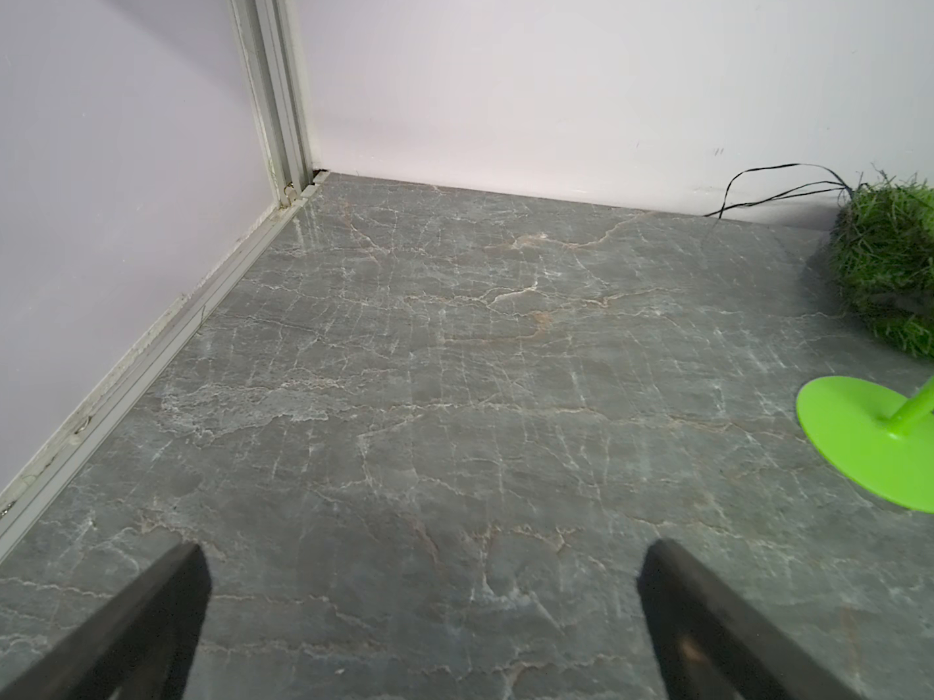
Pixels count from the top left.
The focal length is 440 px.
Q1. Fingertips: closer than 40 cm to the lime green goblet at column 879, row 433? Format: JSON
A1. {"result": true}

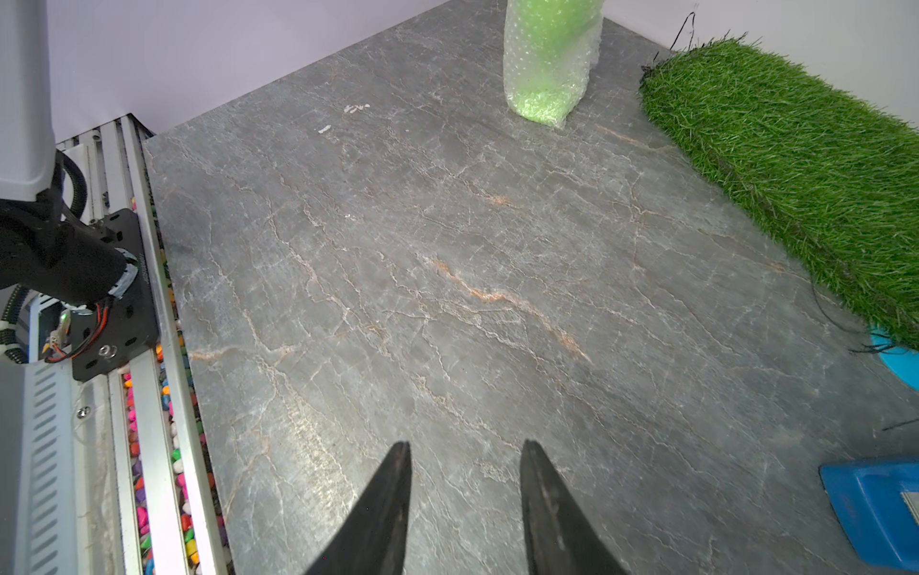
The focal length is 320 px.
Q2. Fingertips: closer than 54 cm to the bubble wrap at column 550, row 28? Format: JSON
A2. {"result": true}

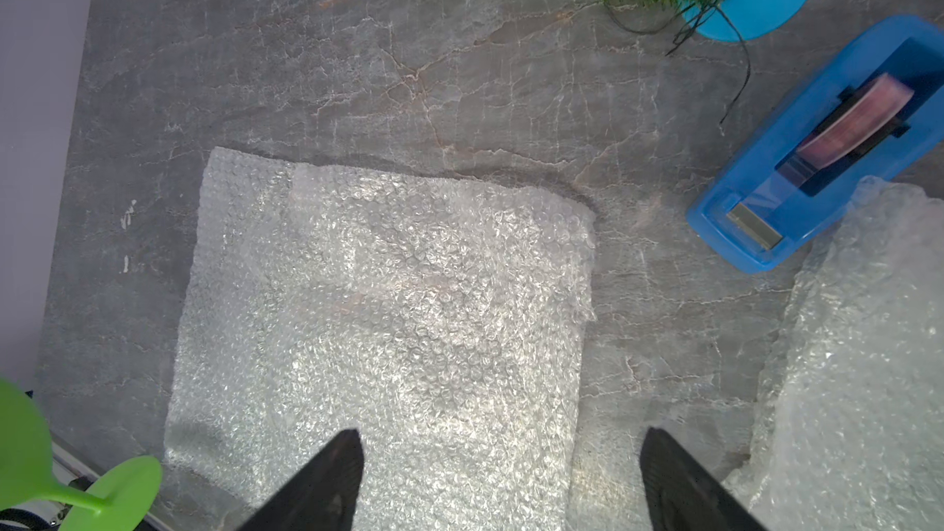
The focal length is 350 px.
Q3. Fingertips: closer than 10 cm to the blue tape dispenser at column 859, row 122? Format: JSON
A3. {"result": false}

